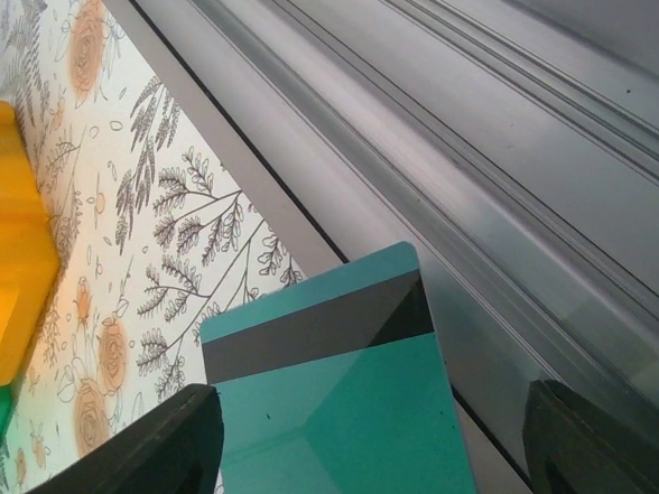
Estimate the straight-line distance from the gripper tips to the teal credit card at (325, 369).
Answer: 0.8 in
